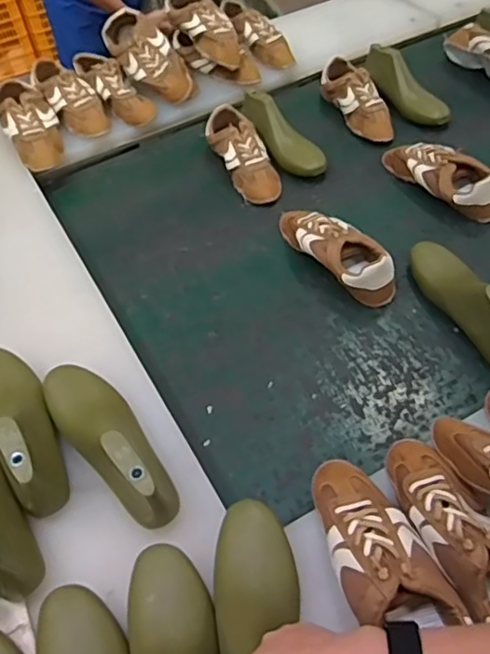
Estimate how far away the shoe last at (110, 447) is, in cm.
69.7
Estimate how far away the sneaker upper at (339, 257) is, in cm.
94.7
